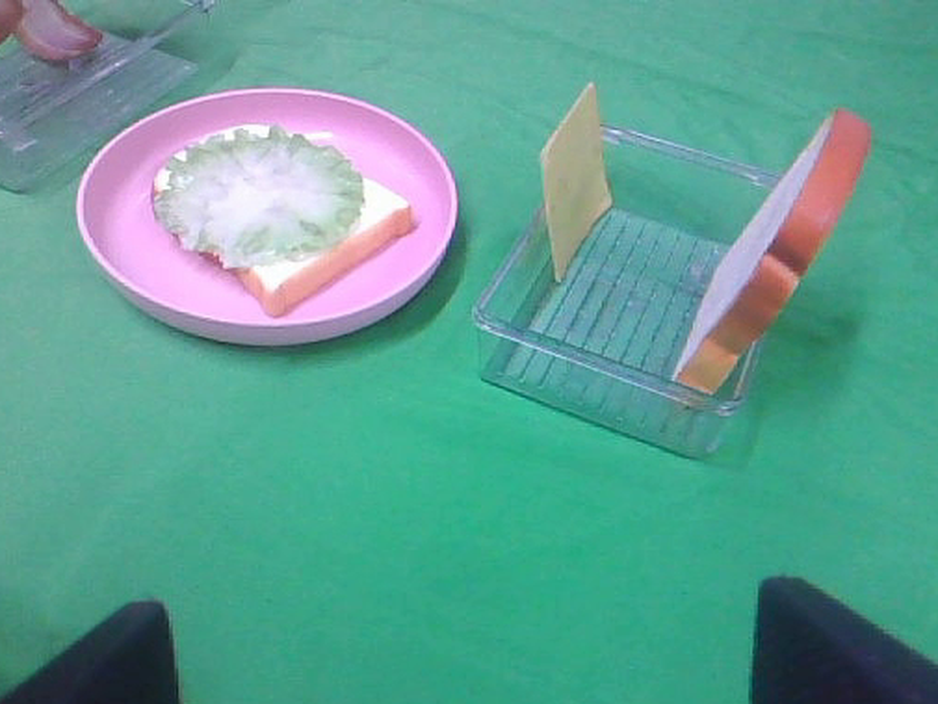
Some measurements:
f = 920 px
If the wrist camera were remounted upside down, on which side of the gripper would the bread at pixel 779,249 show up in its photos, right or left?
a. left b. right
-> a.
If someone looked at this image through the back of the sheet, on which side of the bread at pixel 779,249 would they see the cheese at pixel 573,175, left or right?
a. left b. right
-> b.
